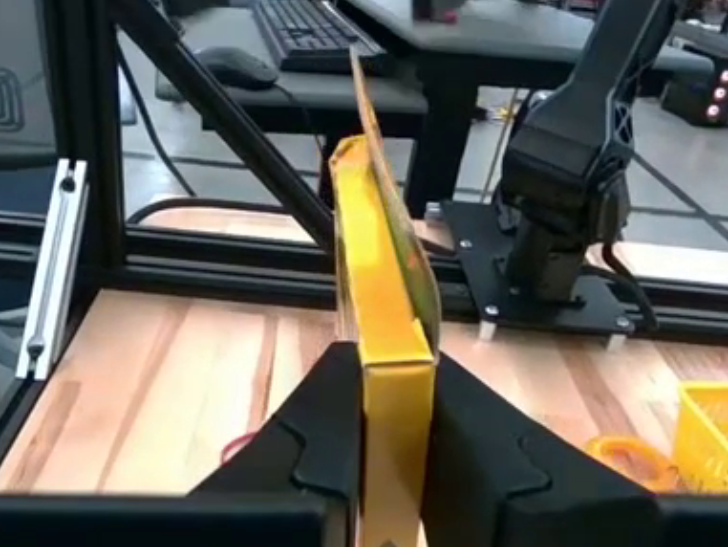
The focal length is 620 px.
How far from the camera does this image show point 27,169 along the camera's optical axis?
1.395m

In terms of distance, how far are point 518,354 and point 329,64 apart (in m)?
0.537

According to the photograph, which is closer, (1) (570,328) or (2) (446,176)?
(1) (570,328)

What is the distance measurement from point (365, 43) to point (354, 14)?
8.10 inches

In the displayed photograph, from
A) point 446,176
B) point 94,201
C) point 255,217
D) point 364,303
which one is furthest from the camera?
point 446,176

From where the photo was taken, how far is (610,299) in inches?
20.87

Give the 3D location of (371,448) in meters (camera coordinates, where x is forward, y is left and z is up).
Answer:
(0.086, -0.001, -0.024)

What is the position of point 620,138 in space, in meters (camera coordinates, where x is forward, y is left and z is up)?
(0.454, -0.182, 0.097)

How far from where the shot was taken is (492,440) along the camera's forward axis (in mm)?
71

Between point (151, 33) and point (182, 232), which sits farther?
point (182, 232)

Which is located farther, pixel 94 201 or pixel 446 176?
pixel 446 176

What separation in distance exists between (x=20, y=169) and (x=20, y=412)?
48.54 inches

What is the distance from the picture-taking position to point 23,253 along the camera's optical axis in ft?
1.550

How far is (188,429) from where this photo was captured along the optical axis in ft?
1.223

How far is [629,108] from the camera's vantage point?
0.458 m

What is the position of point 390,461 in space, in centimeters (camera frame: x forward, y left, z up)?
(8.7, -0.4, -2.6)

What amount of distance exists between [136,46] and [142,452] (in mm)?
261

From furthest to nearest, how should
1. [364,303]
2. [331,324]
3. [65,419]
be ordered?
[331,324]
[65,419]
[364,303]

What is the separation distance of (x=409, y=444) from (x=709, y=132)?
16.654 ft

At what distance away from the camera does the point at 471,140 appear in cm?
93.9

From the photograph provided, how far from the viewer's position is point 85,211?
0.436 metres

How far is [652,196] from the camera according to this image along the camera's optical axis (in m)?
3.341

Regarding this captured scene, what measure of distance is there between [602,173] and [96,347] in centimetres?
37.6
